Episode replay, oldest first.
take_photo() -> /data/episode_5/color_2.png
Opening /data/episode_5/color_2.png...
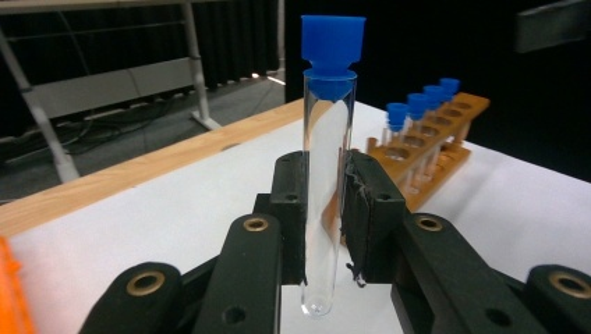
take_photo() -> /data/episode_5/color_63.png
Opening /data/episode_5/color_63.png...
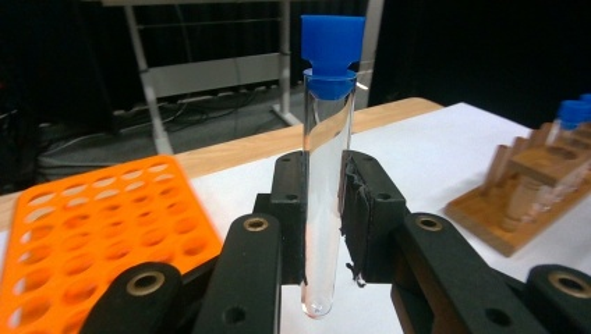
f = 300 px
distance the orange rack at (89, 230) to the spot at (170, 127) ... 170 centimetres
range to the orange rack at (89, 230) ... 21 centimetres
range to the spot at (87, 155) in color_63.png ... 154 centimetres
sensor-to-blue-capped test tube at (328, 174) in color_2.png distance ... 8 centimetres
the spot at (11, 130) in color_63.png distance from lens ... 132 centimetres
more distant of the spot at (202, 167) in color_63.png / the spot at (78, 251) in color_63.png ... the spot at (202, 167) in color_63.png
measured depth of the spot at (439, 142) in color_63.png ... 43 centimetres
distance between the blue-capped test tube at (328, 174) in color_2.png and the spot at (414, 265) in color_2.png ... 3 centimetres
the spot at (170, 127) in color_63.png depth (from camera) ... 178 centimetres
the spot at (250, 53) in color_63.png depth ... 203 centimetres
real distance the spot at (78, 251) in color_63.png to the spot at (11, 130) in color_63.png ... 159 centimetres
